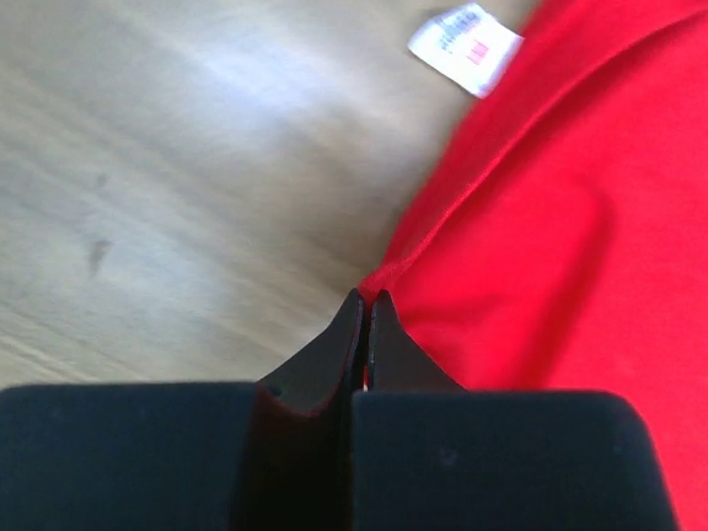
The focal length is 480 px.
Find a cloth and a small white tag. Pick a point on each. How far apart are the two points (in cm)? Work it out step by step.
Cloth: at (588, 242), depth ≈ 18.3 cm
Small white tag: at (462, 42), depth ≈ 16.9 cm
Offset across the image ≈ 8.6 cm
Depth offset = 18.3 - 16.9 = 1.4 cm
Distance = √(offset across the image² + depth offset²) = √(8.6² + 1.4²) = 8.7 cm
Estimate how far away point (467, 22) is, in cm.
16.8
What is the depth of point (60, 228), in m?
0.158
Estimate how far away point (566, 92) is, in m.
0.166
